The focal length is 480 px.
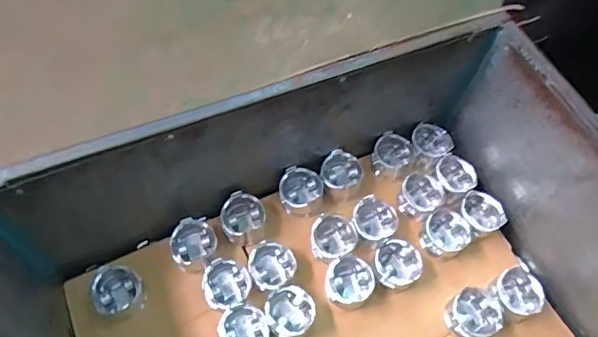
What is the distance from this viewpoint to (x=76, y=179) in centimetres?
59.7

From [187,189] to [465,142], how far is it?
1.690ft

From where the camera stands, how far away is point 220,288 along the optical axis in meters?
0.75

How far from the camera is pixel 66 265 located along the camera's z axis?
740 millimetres

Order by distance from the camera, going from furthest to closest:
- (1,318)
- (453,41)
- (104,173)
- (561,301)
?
(561,301), (453,41), (104,173), (1,318)

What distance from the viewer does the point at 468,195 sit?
0.83 meters

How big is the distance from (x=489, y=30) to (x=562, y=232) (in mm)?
328

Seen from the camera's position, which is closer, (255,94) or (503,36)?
(255,94)

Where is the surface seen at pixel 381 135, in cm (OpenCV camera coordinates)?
(15.0, -6.0, 87.1)

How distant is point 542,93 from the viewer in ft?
2.26

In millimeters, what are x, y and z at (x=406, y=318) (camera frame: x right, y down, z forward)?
(172, 240, 767)

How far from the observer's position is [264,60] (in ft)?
6.00

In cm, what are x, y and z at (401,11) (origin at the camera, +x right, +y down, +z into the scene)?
(37.4, -57.1, 174.3)

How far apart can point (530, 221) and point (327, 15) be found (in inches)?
47.67

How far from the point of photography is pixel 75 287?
0.76 m

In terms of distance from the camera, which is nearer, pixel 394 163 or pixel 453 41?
pixel 453 41

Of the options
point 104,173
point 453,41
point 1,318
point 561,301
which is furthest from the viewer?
point 561,301

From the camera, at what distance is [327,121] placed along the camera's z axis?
2.468 feet

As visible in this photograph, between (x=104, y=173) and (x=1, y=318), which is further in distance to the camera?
(x=104, y=173)

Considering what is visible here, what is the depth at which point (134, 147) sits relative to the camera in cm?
59.5

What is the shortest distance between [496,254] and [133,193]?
1.911 ft

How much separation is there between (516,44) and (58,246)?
72.7 centimetres

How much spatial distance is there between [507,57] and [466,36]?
7.3 cm
